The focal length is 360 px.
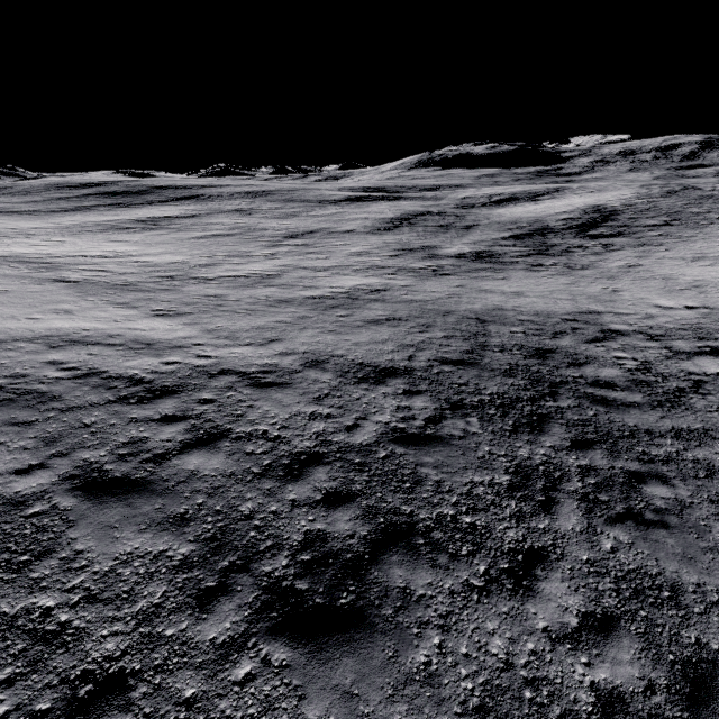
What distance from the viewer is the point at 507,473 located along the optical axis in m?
7.38

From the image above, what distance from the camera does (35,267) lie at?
715 inches

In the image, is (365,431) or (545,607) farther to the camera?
(365,431)

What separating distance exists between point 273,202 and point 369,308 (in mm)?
48362

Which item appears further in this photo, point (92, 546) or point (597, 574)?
point (597, 574)

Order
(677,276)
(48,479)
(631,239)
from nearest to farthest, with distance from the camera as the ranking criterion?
(48,479)
(677,276)
(631,239)

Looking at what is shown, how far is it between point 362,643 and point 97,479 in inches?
202

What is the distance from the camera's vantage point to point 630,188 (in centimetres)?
5044

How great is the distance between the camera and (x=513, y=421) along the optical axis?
29.2 ft

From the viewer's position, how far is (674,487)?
23.9 ft

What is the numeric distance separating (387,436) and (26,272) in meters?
19.7

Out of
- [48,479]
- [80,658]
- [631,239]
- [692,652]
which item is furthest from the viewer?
[631,239]

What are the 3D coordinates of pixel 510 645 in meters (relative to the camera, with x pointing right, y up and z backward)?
(1.98, -3.75, -4.71)

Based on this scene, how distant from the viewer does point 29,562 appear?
16.1ft

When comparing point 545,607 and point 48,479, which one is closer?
point 545,607

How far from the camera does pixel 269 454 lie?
717 cm

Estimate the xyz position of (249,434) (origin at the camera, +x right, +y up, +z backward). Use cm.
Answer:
(-234, -159, -767)

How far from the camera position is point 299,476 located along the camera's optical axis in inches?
267

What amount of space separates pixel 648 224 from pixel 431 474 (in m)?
37.6

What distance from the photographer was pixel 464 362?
1141cm

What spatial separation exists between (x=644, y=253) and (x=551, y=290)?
525 inches

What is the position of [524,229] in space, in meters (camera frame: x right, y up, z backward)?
(15.42, 12.16, -33.69)

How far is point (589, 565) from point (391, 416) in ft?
15.0
